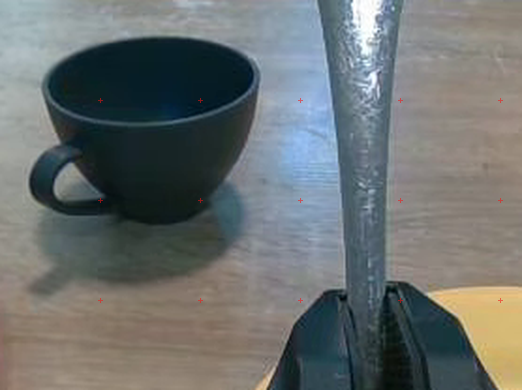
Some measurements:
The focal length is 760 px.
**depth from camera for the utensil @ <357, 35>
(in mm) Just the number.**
117

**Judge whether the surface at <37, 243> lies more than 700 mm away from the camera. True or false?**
false

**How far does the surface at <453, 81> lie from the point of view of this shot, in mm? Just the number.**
504

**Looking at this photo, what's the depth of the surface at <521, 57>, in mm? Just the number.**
541

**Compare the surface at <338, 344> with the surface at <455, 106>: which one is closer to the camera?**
surface at <338, 344>

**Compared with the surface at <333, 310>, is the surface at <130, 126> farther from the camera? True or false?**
true

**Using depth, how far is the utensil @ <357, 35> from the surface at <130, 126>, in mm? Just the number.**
178

